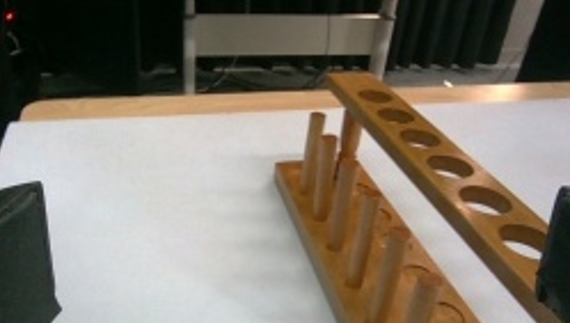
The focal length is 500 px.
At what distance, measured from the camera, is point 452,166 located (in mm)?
262

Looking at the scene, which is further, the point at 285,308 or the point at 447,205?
the point at 285,308

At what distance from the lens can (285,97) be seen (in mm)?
590

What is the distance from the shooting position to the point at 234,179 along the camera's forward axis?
38.3 centimetres

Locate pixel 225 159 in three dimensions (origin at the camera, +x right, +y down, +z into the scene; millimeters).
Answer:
(-50, -2, 410)

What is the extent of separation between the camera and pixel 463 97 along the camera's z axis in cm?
64.9

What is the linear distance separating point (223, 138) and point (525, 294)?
302 mm

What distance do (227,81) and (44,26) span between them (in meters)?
0.773

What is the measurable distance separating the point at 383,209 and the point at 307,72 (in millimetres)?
2128

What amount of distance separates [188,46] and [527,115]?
1.376 metres

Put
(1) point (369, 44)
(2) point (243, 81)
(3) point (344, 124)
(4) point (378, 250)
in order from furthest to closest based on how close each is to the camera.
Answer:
(2) point (243, 81)
(1) point (369, 44)
(3) point (344, 124)
(4) point (378, 250)

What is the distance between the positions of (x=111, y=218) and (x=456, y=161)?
21.6cm

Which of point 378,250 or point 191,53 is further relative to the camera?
point 191,53

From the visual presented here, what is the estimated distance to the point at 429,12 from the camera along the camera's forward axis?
246.8 cm

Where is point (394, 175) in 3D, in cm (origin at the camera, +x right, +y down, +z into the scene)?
(8.9, 1.2, 41.4)

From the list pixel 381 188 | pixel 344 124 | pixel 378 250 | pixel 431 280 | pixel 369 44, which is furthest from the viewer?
pixel 369 44

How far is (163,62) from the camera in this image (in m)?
2.266

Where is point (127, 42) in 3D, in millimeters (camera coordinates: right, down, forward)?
(-532, -400, 1654)

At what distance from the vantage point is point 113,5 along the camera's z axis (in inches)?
64.06

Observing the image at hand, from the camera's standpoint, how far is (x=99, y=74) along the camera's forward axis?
5.943 feet

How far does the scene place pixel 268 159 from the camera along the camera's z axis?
41.8cm

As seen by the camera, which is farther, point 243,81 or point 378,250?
point 243,81

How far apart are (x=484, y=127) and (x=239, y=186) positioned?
11.15 inches
